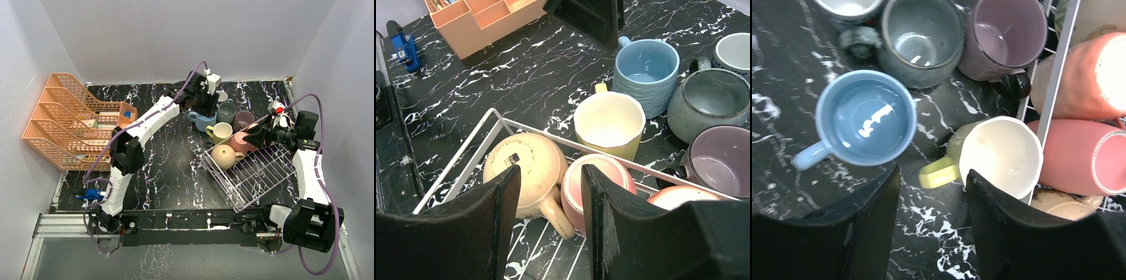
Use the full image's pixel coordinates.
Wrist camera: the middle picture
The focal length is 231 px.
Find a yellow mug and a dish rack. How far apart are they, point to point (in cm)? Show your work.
Yellow mug: at (610, 122), depth ≈ 28.2 cm
Dish rack: at (539, 131), depth ≈ 28.6 cm
Gap across the image ≈ 8.7 cm
Depth gap = 28.6 - 28.2 = 0.4 cm
Distance = √(gap across the image² + depth gap²) = √(8.7² + 0.4²) = 8.7 cm
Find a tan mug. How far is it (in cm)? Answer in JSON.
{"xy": [525, 169], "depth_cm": 23.7}
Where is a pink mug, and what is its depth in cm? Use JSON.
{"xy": [572, 195], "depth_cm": 20.1}
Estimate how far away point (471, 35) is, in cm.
52.5
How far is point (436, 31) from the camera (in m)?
0.637
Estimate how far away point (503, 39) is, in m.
0.561
